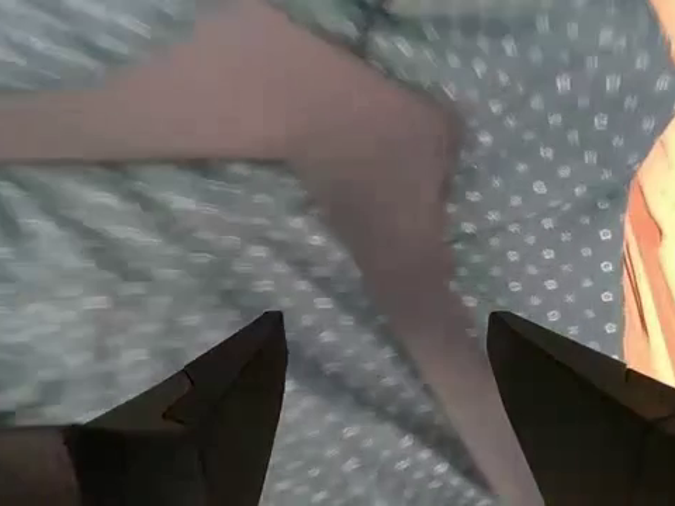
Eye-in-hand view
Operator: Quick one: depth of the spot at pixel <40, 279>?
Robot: ~12.7 centimetres
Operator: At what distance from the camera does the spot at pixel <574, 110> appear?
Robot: ~12.7 centimetres
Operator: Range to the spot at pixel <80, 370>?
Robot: ~13.0 centimetres
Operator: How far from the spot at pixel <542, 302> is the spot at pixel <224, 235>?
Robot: ~9.9 centimetres
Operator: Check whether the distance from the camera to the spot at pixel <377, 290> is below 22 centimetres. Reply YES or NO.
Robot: YES
